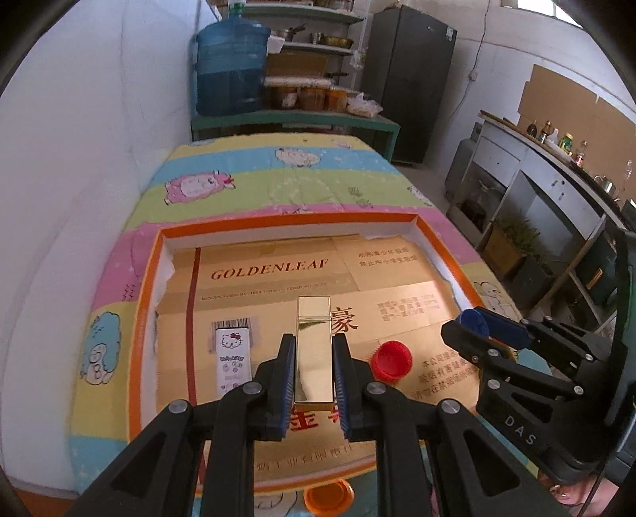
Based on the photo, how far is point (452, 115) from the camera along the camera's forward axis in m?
1.545

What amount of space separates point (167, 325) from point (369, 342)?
16.6 centimetres

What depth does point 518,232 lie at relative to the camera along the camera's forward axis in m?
0.973

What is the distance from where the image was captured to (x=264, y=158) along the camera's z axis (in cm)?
42.5

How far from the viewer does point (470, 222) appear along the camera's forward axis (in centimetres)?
122.6

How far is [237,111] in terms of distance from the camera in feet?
2.230

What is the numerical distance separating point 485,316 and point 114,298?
0.332 metres

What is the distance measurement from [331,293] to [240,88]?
848 millimetres

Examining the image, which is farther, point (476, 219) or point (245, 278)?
point (476, 219)

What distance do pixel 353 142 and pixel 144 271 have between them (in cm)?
57.0

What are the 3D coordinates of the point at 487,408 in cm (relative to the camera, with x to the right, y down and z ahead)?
(7.9, 6.0, 7.9)

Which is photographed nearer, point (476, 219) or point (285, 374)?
point (285, 374)

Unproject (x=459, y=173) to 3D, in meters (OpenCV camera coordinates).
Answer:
(1.005, -0.725, 1.371)

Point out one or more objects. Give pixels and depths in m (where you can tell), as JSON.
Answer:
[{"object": "shiny gold box", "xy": [313, 350], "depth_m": 0.116}, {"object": "cartoon-print cloth", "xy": [278, 183], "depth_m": 0.353}, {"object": "red cap", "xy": [392, 360], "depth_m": 0.175}, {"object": "Hello Kitty box", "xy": [233, 360], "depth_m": 0.154}, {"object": "blue cap", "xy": [473, 323], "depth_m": 0.151}, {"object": "orange cap", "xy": [328, 497]}]

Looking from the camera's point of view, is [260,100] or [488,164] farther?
[488,164]

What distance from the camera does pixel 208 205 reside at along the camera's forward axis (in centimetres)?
30.0

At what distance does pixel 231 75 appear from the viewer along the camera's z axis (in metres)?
0.593

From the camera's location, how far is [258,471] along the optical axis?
0.117 metres
